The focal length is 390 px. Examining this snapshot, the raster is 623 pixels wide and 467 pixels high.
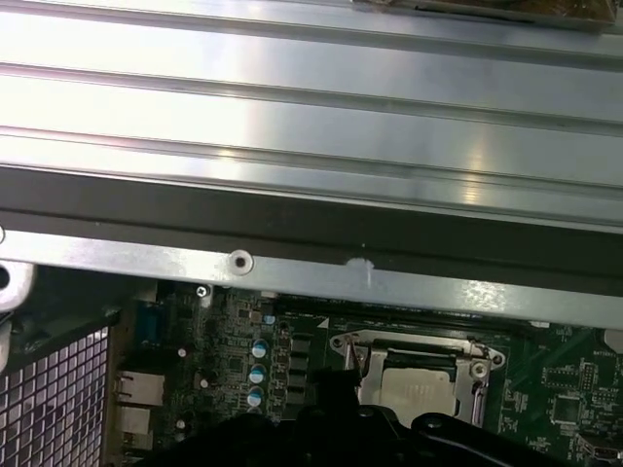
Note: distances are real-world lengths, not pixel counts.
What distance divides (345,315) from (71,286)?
15.0 cm

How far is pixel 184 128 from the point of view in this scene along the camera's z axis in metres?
0.246

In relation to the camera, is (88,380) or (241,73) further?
(241,73)

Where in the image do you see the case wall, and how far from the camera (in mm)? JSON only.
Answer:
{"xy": [311, 273], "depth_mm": 76}

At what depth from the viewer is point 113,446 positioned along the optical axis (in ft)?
0.678

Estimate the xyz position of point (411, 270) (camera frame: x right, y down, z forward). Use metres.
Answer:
(0.020, 0.006, 0.076)

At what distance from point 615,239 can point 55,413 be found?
0.654 feet

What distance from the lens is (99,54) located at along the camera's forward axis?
0.782 ft

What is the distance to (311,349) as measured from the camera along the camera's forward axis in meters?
0.231

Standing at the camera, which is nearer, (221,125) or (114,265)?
(114,265)

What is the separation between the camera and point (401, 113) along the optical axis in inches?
9.65

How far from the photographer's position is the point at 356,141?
247 millimetres

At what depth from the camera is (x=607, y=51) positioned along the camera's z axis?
9.39 inches

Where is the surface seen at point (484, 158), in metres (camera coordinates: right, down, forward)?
(0.112, -0.052, 0.247)

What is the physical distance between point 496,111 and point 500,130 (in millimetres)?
13

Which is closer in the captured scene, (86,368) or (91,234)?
(91,234)

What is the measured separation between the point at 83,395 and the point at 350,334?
0.140 m

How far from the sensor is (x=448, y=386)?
0.728 ft
